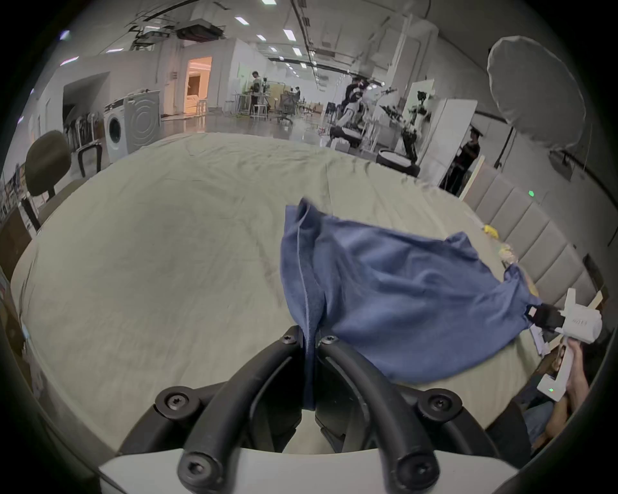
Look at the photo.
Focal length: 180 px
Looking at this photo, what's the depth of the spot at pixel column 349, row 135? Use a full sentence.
The spot at pixel column 349, row 135 sits 328 centimeters from the camera.
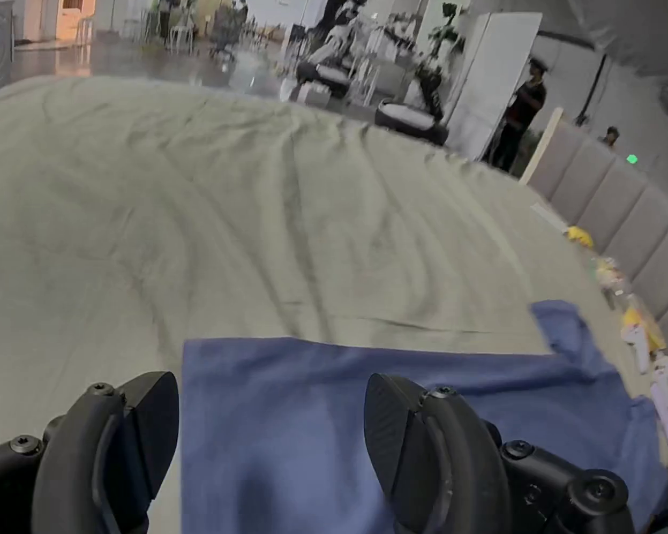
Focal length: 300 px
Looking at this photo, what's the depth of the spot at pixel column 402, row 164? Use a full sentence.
The spot at pixel column 402, row 164 sits 67 centimeters from the camera.
